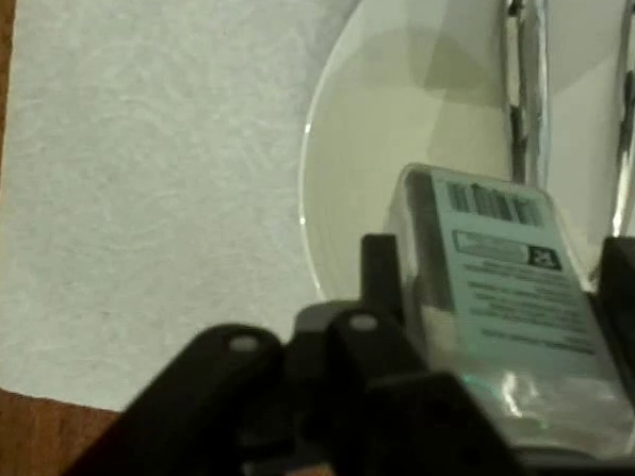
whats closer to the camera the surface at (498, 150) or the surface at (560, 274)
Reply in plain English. The surface at (560, 274) is nearer.
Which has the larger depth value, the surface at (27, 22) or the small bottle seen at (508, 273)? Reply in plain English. The farther one is the surface at (27, 22).
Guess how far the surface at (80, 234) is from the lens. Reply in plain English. Close to 0.307 m.
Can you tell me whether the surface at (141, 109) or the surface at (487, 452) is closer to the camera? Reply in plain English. The surface at (487, 452) sits closer.
